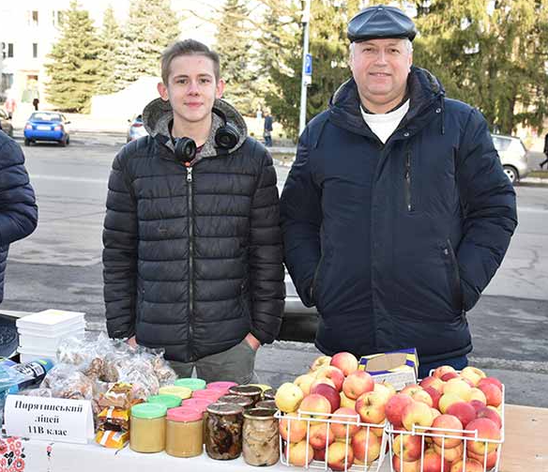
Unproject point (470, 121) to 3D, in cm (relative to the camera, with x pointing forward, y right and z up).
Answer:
(308, 79, 46)

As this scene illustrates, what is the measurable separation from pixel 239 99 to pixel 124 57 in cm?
1258

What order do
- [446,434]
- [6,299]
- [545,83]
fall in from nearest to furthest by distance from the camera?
[446,434] → [6,299] → [545,83]

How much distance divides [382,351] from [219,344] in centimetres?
68

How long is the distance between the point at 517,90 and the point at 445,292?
2787 cm

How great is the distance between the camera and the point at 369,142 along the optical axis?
306 centimetres

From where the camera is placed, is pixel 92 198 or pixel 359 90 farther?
pixel 92 198

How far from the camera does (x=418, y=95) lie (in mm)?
3032

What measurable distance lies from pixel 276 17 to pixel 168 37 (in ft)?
84.3

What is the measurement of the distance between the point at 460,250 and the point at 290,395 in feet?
3.62

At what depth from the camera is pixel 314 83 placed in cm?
3020

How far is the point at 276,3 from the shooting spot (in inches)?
1220

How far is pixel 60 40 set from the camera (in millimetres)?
56289

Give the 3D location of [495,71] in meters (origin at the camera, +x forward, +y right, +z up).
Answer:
(29.01, 8.43, 6.24)

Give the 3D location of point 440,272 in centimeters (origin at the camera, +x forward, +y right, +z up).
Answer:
(302, 66, -14)

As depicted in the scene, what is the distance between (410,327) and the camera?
10.1 ft

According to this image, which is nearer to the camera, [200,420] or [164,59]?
[200,420]

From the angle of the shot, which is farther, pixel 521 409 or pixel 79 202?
pixel 79 202

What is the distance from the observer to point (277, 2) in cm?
3106

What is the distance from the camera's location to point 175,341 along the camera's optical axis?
3192 mm

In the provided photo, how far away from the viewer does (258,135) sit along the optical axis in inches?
1692

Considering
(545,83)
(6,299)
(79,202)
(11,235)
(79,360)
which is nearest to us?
(79,360)

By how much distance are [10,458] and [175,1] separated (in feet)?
118
